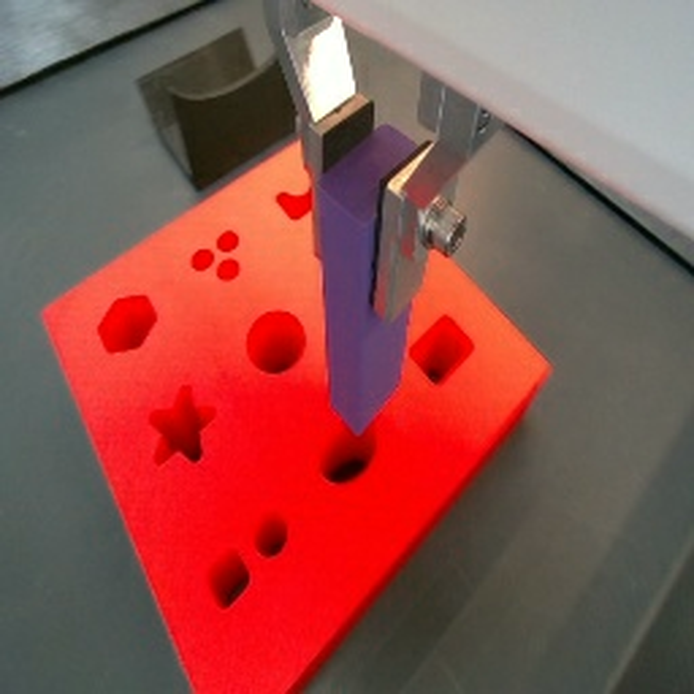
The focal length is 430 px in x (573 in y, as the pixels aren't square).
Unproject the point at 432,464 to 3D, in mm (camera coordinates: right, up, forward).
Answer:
(50, -46, 227)

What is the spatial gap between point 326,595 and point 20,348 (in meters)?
0.274

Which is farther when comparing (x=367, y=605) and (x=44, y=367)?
(x=44, y=367)

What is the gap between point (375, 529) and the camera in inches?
8.35

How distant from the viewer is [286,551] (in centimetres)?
20.7

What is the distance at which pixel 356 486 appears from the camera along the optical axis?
221mm

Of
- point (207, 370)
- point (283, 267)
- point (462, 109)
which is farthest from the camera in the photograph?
point (283, 267)

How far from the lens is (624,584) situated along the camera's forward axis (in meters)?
0.248

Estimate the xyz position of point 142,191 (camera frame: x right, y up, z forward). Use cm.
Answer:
(-18.1, 11.0, 38.9)

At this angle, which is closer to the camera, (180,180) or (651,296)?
(651,296)

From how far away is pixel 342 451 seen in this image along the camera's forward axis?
0.260m

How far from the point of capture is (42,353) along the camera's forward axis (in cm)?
31.3

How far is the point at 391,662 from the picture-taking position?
23.0 centimetres

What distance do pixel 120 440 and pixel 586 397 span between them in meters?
0.305

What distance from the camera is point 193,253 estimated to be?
0.288 m

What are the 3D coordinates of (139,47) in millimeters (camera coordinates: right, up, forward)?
(-234, 266, 493)

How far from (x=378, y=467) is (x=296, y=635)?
0.073 metres

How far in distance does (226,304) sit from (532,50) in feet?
0.759

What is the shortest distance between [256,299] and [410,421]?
0.371 ft

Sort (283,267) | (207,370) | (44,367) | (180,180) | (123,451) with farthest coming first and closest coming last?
(180,180)
(44,367)
(283,267)
(207,370)
(123,451)

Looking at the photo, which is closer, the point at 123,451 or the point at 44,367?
the point at 123,451

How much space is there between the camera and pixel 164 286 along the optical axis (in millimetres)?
276

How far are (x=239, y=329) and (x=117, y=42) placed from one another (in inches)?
15.89
